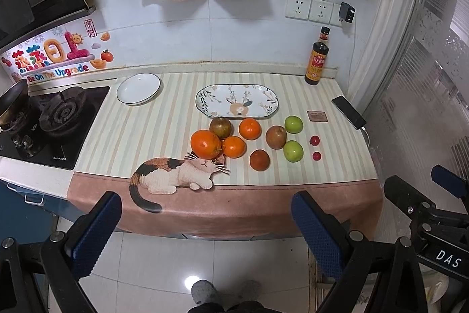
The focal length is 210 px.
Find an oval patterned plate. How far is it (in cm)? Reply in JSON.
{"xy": [233, 101], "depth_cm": 69.6}
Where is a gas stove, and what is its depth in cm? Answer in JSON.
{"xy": [49, 131], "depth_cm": 63.0}
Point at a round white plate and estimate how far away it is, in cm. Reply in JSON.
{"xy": [138, 89], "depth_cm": 76.9}
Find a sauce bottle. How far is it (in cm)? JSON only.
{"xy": [320, 49], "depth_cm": 62.0}
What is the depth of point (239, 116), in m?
0.644
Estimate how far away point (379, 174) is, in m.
0.565
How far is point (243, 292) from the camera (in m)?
0.863
